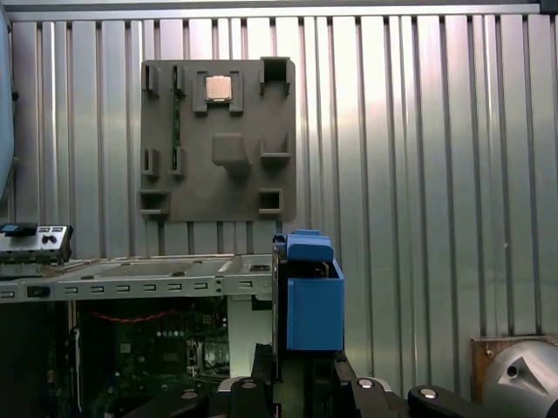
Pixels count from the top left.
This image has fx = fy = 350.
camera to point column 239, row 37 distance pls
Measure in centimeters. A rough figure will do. Approx. 47 centimetres
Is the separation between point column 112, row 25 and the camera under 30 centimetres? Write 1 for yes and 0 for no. 0
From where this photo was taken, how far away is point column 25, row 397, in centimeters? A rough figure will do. Approx. 40 centimetres
